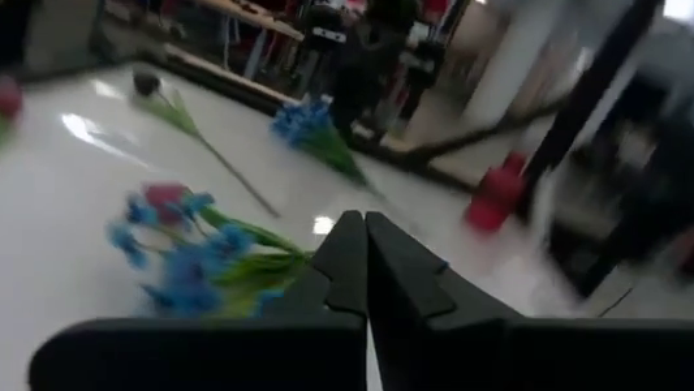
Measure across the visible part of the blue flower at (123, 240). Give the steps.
Physical size ~ 3.6 cm
Opposite edges: (113, 224), (141, 267)
Size in the image = sqrt((141 - 113)**2 + (267 - 224)**2) = 51 px
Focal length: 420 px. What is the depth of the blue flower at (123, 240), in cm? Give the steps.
Depth = focal length * physical size / size in the image = 420 * 3.6 / 51 = 29.6 cm
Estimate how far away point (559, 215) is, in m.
0.831
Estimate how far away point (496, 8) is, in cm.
457.0
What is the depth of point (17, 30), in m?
2.238
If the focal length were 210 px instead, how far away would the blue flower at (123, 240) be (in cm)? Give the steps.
Depth = focal length * physical size / size in the image = 210 * 3.6 / 51 = 14.8 cm
